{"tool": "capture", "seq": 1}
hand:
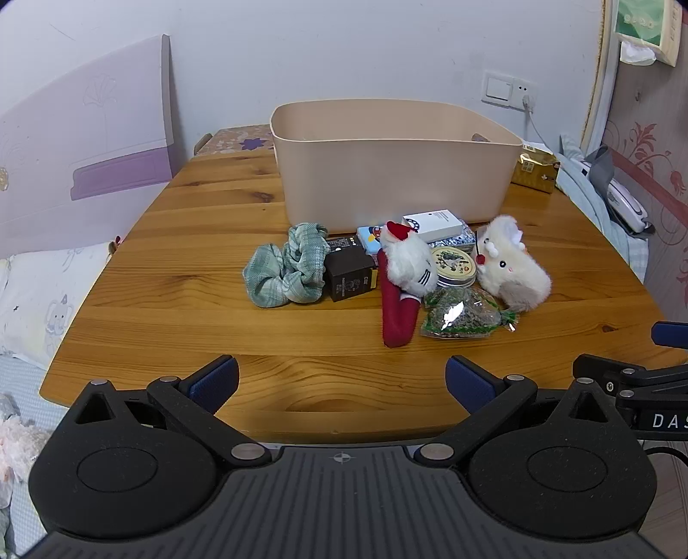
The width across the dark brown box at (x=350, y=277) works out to 44mm.
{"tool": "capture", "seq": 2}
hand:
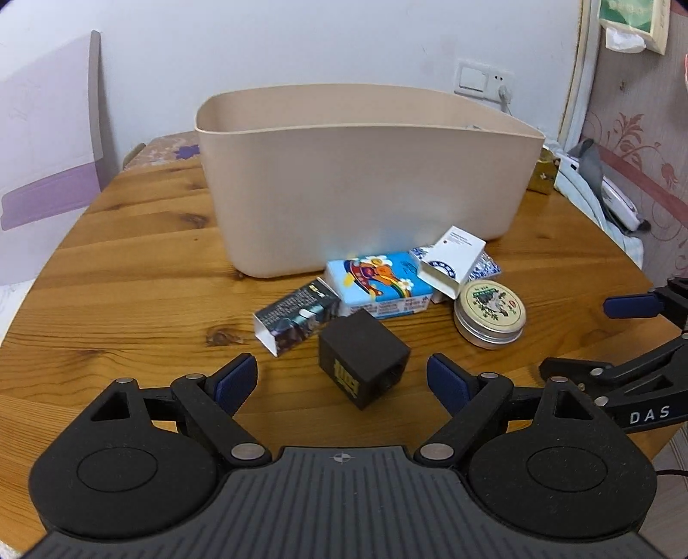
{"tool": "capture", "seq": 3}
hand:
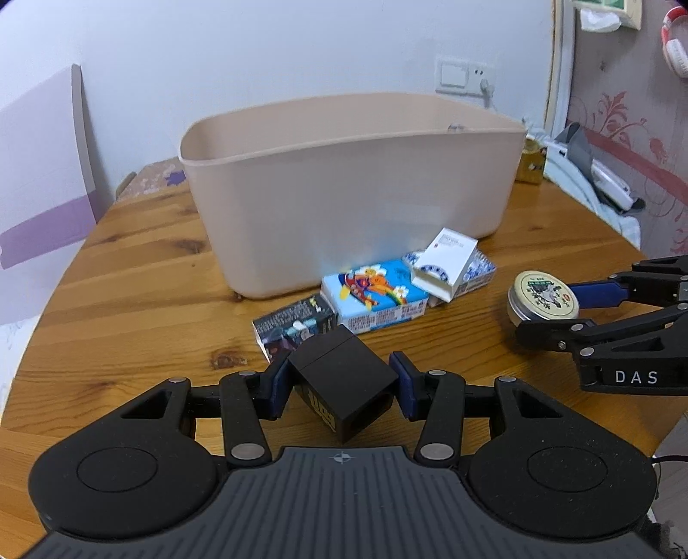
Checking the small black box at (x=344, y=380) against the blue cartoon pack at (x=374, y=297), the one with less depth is the small black box.
